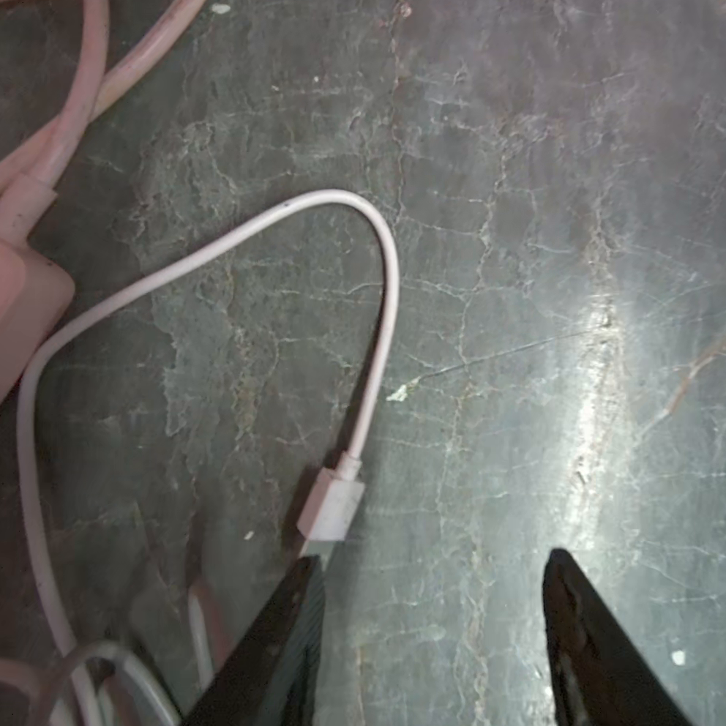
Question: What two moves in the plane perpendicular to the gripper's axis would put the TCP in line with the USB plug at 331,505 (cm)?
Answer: Go 3.2 centimetres to the left and 3.8 centimetres down.

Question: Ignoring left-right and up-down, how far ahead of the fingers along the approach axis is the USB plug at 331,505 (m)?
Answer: Around 0.050 metres forward.

